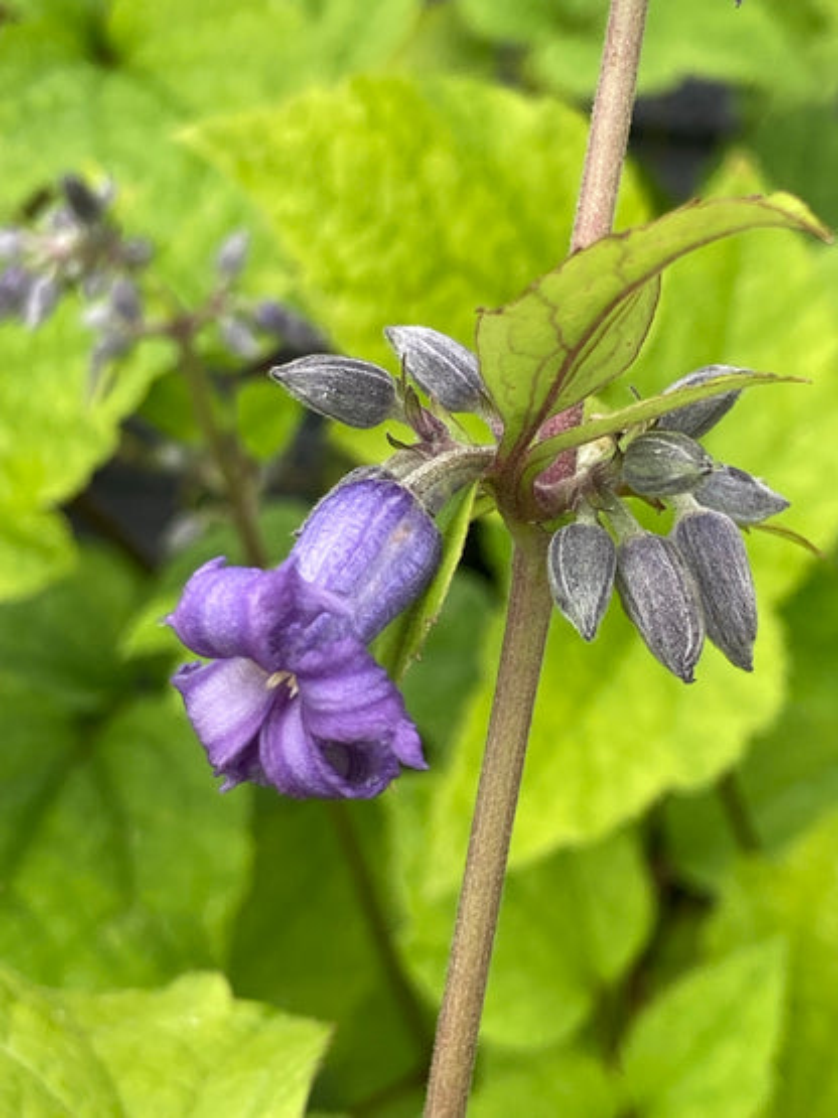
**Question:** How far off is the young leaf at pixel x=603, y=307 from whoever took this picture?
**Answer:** Roughly 15.7 centimeters from the viewpoint.

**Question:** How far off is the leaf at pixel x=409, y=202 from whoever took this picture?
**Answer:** Roughly 25.6 centimeters from the viewpoint.

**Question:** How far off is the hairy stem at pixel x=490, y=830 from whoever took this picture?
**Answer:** Roughly 17.0 centimeters from the viewpoint.

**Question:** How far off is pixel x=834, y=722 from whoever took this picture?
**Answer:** Roughly 32.4 centimeters from the viewpoint.

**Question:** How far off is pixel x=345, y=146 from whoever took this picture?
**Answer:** Roughly 24.5 centimeters from the viewpoint.

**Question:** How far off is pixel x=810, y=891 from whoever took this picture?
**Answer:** Roughly 27.7 centimeters from the viewpoint.

